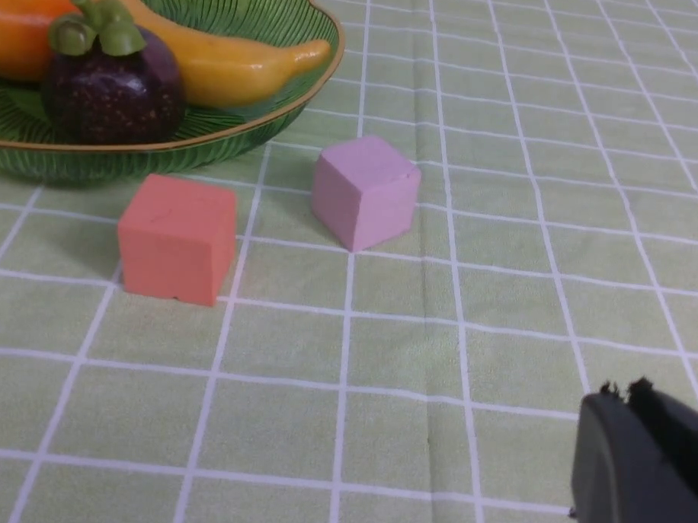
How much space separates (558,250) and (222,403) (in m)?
0.179

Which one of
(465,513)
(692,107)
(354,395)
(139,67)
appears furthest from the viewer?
(692,107)

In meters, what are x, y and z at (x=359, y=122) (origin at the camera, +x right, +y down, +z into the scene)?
(0.006, -0.079, 0.394)

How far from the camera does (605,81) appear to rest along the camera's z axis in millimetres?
471

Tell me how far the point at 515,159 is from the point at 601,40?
7.71 inches

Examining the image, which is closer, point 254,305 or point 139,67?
point 254,305

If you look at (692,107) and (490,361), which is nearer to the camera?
(490,361)

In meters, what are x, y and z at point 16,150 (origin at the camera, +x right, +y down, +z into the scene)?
(-0.135, -0.045, 0.283)

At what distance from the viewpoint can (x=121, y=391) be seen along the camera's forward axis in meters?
0.245

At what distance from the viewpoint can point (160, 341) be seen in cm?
26.3

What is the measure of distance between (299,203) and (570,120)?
0.632ft

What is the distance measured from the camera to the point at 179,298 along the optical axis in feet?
0.910

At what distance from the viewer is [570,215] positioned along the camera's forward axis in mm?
354

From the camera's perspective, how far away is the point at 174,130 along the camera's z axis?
340mm

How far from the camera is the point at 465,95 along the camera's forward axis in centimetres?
43.2

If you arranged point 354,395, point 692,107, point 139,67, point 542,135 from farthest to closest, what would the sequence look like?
point 692,107
point 542,135
point 139,67
point 354,395

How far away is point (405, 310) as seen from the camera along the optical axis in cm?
29.0

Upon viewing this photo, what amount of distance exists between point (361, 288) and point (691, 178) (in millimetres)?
221

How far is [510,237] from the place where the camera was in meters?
0.335

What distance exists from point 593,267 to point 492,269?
51 mm

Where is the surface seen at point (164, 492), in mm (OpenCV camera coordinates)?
(-59, 74, 219)

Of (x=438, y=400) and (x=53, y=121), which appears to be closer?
(x=438, y=400)
